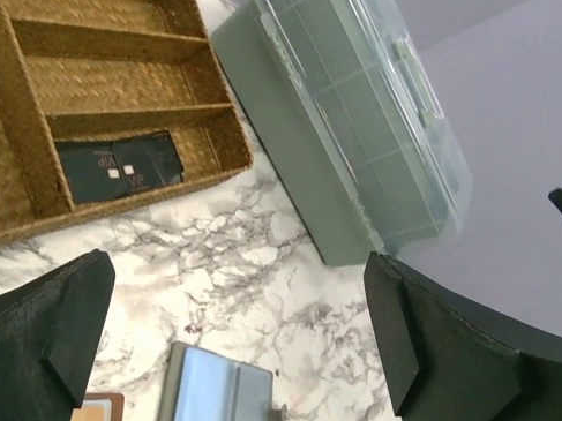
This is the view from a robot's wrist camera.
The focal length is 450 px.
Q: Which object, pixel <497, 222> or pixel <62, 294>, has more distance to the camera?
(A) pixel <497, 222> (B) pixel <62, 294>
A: A
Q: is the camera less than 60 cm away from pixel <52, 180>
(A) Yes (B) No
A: A
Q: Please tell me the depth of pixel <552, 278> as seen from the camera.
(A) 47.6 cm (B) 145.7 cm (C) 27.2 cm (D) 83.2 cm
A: D
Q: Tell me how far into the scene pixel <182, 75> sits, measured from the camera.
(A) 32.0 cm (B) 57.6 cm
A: B
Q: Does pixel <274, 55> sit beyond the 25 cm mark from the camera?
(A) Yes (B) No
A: A
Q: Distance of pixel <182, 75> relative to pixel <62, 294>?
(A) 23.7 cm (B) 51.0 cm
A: B
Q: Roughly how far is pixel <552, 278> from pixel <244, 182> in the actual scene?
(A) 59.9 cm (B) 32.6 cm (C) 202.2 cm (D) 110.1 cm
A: A
